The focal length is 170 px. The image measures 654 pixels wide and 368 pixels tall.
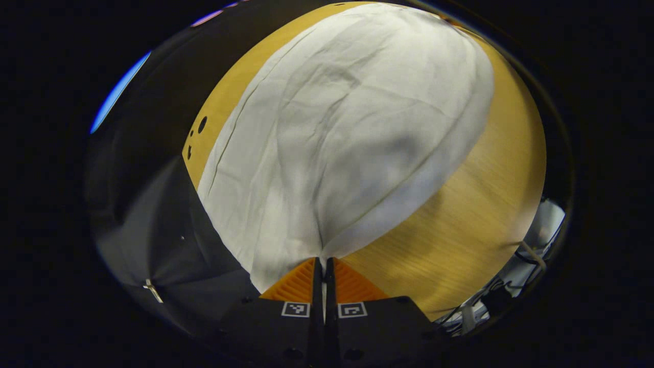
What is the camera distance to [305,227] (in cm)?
15.6

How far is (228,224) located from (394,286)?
0.821 feet

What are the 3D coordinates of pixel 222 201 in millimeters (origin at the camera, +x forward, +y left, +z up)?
(235, 175, -27)

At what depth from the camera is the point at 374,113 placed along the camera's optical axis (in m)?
0.133

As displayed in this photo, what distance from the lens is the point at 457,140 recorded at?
10.0 centimetres

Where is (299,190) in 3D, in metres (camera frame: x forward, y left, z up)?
(0.161, 0.027, -0.004)

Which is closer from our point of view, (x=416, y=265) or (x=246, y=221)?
(x=416, y=265)

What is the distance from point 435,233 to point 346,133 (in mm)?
131

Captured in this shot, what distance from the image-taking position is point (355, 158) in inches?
5.47

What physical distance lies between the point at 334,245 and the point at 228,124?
299mm

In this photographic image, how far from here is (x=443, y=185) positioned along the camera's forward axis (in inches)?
4.45

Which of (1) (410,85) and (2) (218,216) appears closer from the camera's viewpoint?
(1) (410,85)

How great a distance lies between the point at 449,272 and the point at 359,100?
209 mm

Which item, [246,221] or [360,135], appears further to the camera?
[246,221]

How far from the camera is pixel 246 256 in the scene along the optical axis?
0.652 ft

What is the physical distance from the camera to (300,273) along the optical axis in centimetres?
11.1

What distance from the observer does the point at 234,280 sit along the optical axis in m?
0.357

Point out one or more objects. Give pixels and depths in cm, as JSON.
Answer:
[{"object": "white trousers", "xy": [347, 137], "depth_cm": 14.3}]
